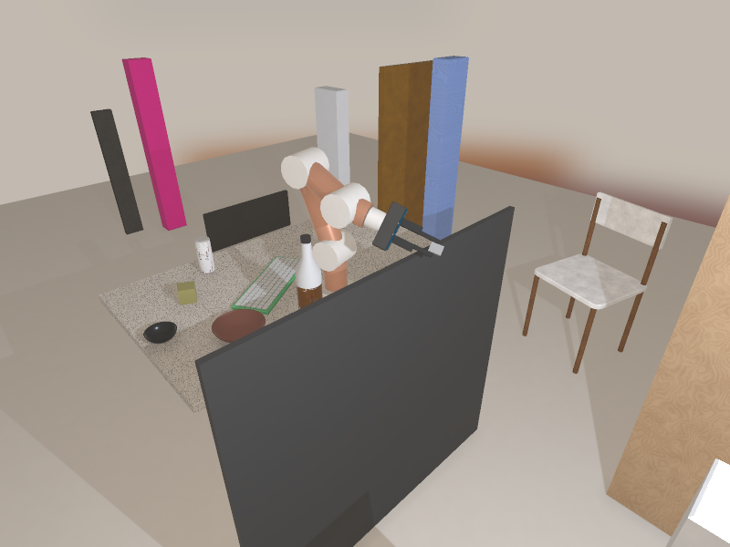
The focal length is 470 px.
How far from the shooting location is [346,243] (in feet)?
4.89

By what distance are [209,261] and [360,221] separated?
69.3 centimetres

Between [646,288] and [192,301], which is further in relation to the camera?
[646,288]

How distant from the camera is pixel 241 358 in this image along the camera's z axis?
1.02m

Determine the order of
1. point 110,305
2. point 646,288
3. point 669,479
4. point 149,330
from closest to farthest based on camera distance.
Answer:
1. point 149,330
2. point 110,305
3. point 669,479
4. point 646,288

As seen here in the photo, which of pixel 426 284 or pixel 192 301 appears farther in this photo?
pixel 192 301

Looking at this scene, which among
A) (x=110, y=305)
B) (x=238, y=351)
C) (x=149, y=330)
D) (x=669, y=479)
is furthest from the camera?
(x=669, y=479)

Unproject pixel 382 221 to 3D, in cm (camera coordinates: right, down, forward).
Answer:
(5.0, -14.7, 130.8)

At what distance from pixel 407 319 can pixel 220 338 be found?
21.90 inches

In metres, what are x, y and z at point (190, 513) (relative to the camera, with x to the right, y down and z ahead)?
(-0.703, 0.967, 1.878)

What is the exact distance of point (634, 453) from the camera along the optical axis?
1.77 m

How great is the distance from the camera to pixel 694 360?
149.6cm

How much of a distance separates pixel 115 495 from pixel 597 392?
2.33 m

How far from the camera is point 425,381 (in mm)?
1679

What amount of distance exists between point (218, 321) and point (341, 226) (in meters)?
0.48

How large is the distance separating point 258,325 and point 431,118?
4.390 ft

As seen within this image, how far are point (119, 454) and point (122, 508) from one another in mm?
294

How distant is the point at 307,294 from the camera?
1365 mm

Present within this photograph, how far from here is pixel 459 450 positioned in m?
2.13

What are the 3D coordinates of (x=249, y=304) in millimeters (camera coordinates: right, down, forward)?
(-376, 103, 1521)

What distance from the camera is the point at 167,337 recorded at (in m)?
1.35

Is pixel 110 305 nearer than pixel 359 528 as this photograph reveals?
Yes

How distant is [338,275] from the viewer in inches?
59.98
